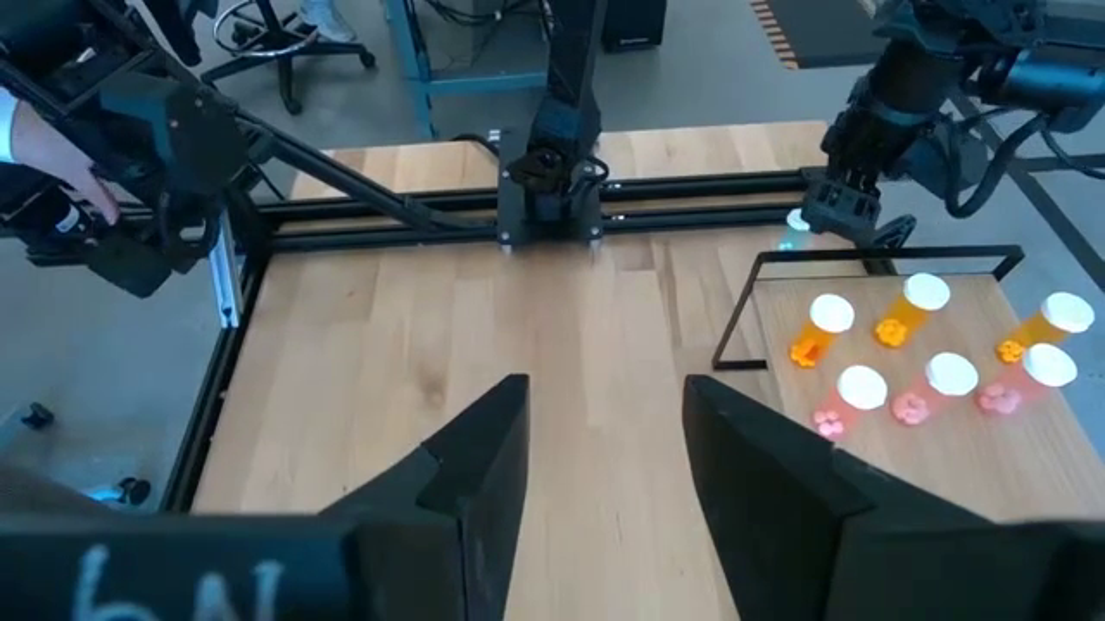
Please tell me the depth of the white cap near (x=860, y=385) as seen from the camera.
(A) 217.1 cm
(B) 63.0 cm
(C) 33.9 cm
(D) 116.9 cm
C
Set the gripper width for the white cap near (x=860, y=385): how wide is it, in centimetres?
2.9 cm
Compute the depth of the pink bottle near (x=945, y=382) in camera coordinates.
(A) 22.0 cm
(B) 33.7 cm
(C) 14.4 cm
B
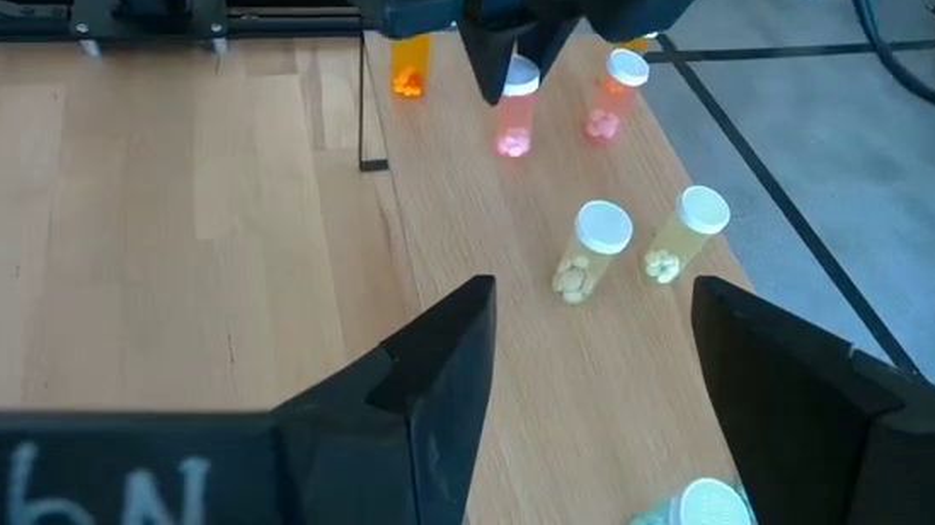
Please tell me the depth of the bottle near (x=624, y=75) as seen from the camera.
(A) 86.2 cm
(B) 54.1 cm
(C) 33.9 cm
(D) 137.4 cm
C
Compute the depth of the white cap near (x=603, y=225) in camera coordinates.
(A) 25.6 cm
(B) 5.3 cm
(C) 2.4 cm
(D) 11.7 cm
A
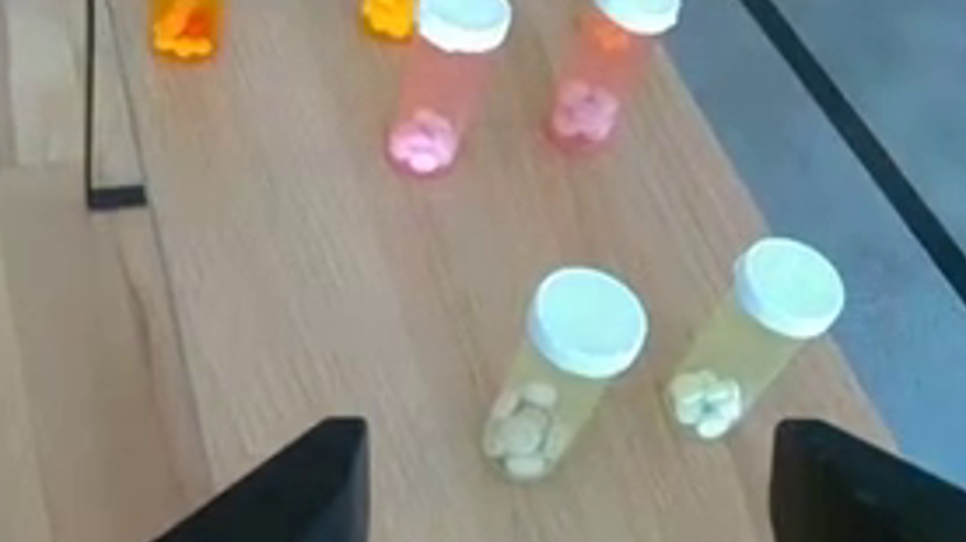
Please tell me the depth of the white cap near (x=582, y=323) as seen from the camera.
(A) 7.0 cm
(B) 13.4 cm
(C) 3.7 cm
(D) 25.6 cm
D
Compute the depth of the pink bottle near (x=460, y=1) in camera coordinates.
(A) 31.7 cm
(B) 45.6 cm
A
